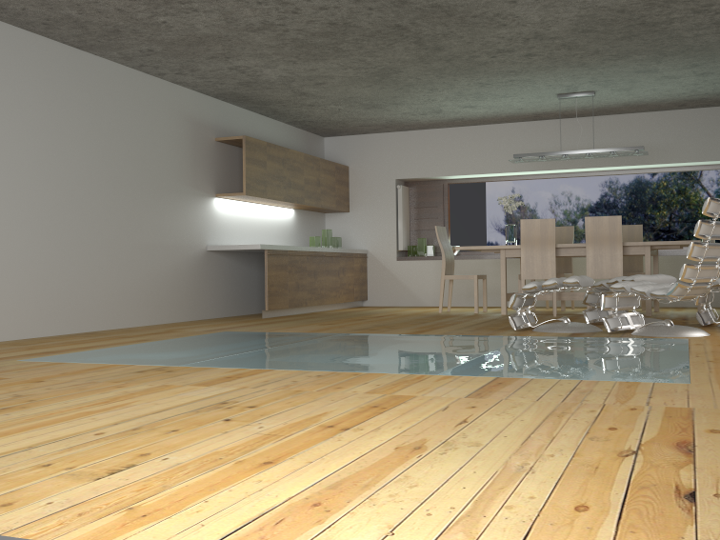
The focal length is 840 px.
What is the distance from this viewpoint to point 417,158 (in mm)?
11730

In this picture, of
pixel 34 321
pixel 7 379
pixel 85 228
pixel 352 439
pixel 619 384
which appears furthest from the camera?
pixel 85 228

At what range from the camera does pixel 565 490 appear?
1891 millimetres

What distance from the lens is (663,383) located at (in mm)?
3627

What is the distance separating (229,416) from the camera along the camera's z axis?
2908 millimetres

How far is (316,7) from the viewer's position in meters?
6.20

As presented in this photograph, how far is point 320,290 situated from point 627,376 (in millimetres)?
6807

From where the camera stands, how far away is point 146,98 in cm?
815

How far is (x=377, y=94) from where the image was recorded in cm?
933

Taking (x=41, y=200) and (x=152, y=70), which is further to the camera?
(x=152, y=70)

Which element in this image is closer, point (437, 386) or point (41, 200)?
point (437, 386)

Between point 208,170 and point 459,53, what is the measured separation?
10.3 feet

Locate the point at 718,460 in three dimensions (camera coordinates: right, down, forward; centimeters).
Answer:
(91, 49, 217)

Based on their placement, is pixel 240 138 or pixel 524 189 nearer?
pixel 240 138

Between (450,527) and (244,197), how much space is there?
8106 mm

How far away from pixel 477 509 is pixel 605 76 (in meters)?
7.66

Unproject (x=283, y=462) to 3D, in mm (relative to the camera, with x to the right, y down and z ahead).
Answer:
(-200, 501, 2201)

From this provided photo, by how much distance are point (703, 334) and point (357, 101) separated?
4.98 metres

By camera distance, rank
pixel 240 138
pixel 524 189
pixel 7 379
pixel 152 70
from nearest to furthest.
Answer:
1. pixel 7 379
2. pixel 152 70
3. pixel 240 138
4. pixel 524 189

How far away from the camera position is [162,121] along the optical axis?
8.40 meters

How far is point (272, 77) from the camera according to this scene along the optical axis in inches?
332

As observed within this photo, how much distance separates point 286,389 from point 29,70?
14.4ft

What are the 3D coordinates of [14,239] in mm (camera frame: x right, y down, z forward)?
(-2682, -237, 6508)
